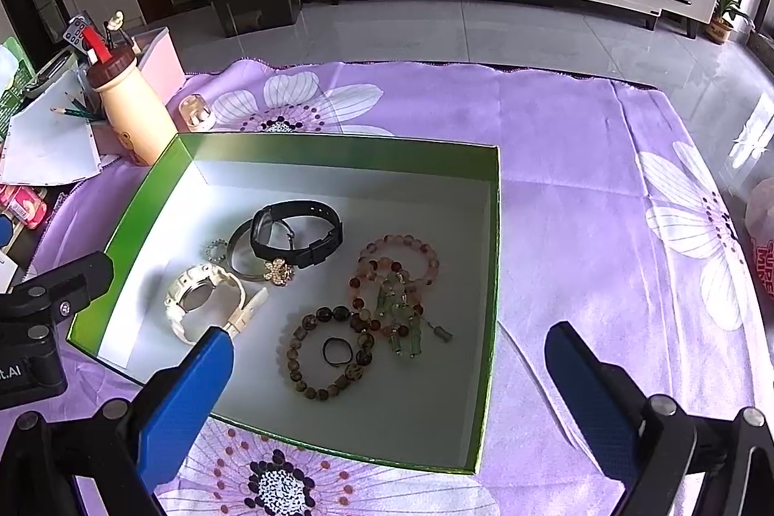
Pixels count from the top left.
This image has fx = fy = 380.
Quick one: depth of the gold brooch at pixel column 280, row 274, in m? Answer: The depth is 0.269 m.
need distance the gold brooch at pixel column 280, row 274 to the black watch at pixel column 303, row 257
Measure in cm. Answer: approx 2.3 cm
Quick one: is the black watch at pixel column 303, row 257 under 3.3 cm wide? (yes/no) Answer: no
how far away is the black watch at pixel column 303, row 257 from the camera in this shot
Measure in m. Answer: Roughly 0.270 m from the viewpoint.
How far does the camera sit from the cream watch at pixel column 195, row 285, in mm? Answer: I'd say 247 mm.
